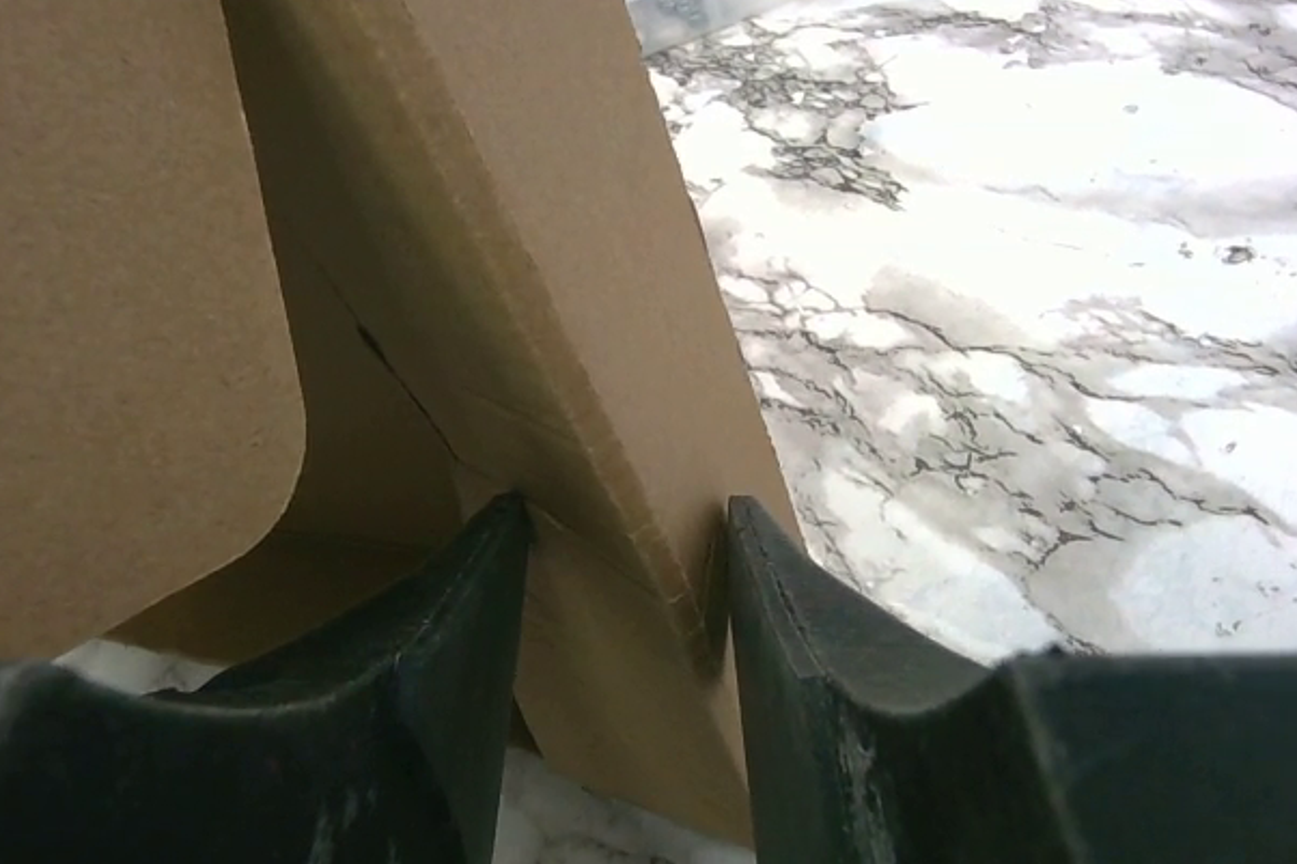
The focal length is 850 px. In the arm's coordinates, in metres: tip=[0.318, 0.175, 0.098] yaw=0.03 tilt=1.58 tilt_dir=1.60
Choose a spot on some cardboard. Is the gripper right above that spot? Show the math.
Cardboard: pixel (466, 160)
Spot straight below the gripper: (632, 515)
Error right in the picture ~ 0.008 m (measured parallel to the ground, though from here the point appears left of the landing spot)
Error up in the picture ~ 0.004 m
Picture right, in the arm's axes = (cos(yaw), sin(yaw)) = (cos(0.03), sin(0.03)) = (1.000, 0.030)
Picture up, in the arm's axes = (-sin(yaw), cos(yaw)) = (-0.030, 1.000)
Move = error right * picture right + error up * picture up = 0.008 * (1.000, 0.030) + 0.004 * (-0.030, 1.000) = (0.008, 0.004) m
New position = tip + move = (0.318, 0.175) + (0.008, 0.004) = (0.326, 0.179) m
Length of the move = sqrt(0.008**2 + 0.004**2) = 0.009 m
Lined up (within 0.02 m)? 0.009 < 0.02, so yes
